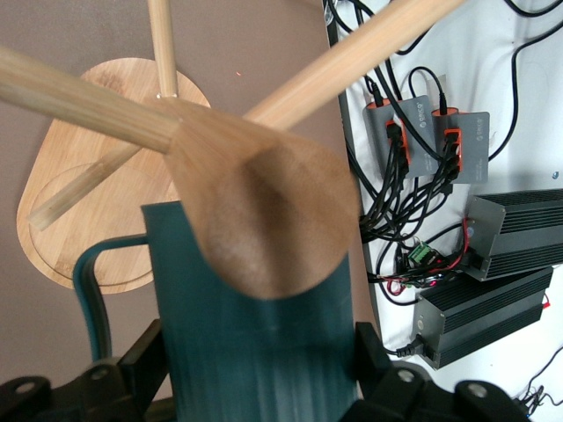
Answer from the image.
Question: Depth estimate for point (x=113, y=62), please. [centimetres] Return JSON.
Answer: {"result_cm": 26.6}

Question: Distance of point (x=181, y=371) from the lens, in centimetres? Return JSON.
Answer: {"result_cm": 11.6}

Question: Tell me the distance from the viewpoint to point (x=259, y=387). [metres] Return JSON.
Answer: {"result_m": 0.108}

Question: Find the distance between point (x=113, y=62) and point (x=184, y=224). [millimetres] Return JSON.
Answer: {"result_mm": 231}

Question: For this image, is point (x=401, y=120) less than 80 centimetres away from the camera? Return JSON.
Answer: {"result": true}

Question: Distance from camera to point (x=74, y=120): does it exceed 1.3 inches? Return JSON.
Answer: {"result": true}

